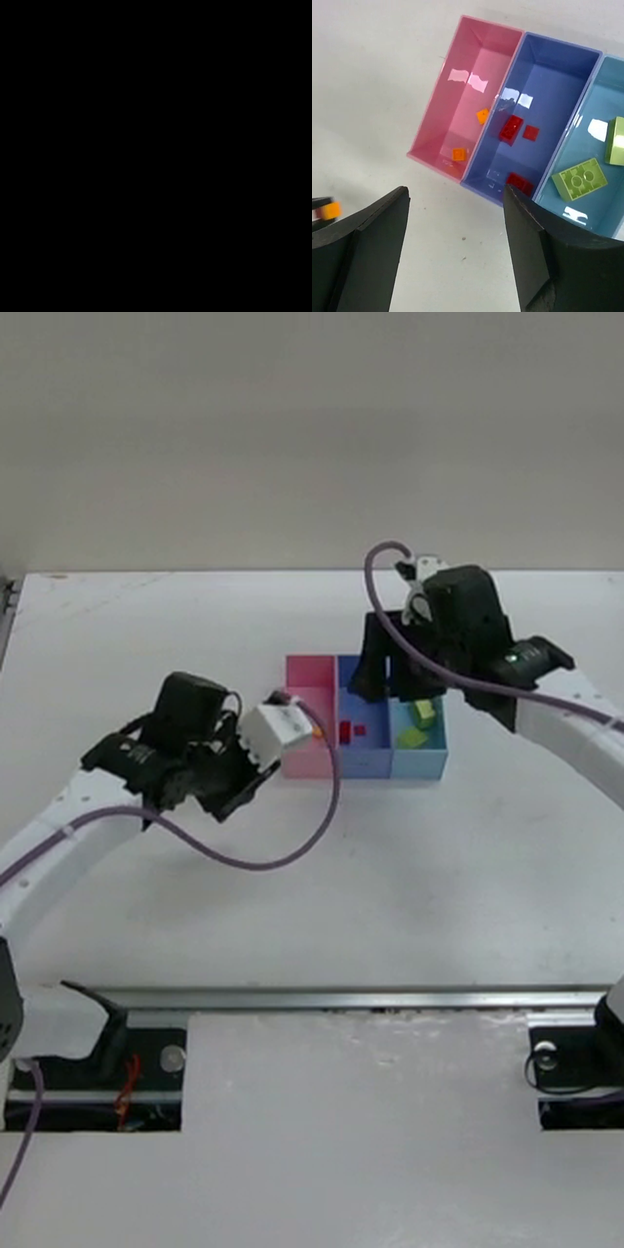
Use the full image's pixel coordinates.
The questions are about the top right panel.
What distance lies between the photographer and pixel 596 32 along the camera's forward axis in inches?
11.50

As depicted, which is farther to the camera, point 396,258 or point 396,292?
point 396,292

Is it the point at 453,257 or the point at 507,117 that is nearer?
the point at 507,117

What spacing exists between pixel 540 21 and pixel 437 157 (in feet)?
0.70

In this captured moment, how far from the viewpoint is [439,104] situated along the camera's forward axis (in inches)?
12.02

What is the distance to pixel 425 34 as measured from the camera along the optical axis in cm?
37.2

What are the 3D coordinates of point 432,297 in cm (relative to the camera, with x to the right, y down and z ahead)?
(-5.1, 20.3, 36.4)

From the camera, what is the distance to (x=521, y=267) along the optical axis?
103 mm

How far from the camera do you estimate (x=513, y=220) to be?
0.12m

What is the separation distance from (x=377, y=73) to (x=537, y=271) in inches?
15.71

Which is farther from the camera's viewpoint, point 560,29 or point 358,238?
point 560,29

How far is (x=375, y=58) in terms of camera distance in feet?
1.33

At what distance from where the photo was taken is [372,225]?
9.0 cm

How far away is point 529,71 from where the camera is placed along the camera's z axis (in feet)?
1.01

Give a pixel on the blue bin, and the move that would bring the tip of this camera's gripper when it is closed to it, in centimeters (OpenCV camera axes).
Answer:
(561,72), offset (11.6, -11.8, 15.2)

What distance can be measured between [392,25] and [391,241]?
1.238 feet

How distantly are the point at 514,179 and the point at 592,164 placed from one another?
89 millimetres

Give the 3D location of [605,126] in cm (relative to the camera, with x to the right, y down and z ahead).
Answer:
(15.2, -3.3, 28.4)
